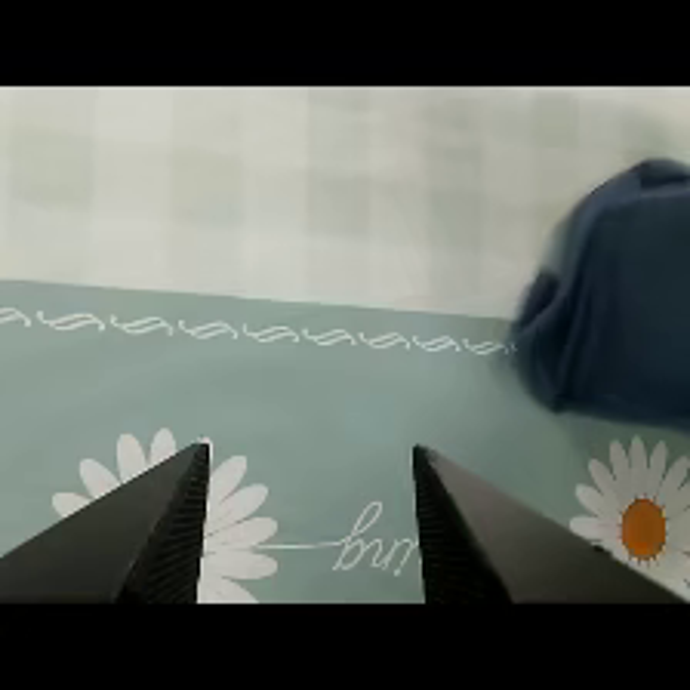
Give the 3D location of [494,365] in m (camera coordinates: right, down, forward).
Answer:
(0.108, 0.005, 0.461)

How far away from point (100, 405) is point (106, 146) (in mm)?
135

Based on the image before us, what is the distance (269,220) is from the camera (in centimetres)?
41.5

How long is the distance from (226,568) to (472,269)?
23.2cm

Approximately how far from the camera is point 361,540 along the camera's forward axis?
0.416m

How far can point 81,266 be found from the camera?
14.77 inches

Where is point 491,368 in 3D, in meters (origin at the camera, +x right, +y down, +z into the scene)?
(0.106, 0.007, 0.460)

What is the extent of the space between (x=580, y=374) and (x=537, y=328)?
0.140 ft

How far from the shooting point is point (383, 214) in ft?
1.453

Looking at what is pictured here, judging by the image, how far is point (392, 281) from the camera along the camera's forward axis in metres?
0.441

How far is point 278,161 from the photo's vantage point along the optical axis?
0.421 metres

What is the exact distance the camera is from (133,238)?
386mm

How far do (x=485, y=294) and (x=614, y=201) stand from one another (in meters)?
0.117

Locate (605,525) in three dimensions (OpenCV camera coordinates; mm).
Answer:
(184, 109, 480)

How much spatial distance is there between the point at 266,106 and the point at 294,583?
26.7 centimetres

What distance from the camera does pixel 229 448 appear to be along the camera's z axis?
0.393 metres

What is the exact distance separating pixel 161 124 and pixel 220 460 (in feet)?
0.599

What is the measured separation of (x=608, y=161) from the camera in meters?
0.512
